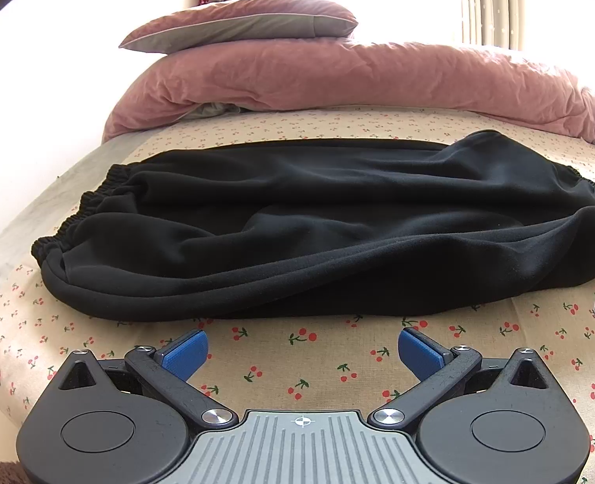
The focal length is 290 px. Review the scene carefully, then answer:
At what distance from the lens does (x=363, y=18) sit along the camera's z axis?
1818 mm

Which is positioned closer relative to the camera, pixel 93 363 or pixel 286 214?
pixel 93 363

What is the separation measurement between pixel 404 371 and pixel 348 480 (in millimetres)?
140

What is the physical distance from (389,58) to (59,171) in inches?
53.85

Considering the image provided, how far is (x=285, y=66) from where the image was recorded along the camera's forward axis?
56.0 centimetres

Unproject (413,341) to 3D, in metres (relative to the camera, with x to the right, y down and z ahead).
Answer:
(0.050, 0.042, 0.114)

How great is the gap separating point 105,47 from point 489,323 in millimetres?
1862

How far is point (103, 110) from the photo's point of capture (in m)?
1.184

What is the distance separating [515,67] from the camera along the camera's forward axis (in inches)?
19.98

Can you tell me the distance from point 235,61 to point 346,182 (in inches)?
19.52

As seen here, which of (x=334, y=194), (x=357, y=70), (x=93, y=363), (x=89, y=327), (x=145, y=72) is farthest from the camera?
(x=145, y=72)

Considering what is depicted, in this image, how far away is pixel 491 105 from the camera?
0.547 metres

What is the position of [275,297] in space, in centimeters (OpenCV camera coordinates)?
(-1.3, 3.3, 17.4)

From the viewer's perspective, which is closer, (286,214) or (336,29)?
(286,214)

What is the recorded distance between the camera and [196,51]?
0.624m

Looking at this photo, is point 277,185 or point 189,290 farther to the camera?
point 277,185

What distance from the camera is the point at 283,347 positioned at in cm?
18.6

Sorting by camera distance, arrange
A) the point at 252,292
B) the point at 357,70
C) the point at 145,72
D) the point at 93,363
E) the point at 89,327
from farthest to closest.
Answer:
1. the point at 145,72
2. the point at 357,70
3. the point at 89,327
4. the point at 252,292
5. the point at 93,363

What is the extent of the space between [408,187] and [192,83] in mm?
584

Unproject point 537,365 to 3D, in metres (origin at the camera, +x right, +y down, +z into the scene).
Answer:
(0.080, 0.040, 0.066)

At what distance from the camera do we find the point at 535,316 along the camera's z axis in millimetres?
169

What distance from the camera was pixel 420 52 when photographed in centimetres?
52.2

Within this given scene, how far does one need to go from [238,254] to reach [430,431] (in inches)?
7.85
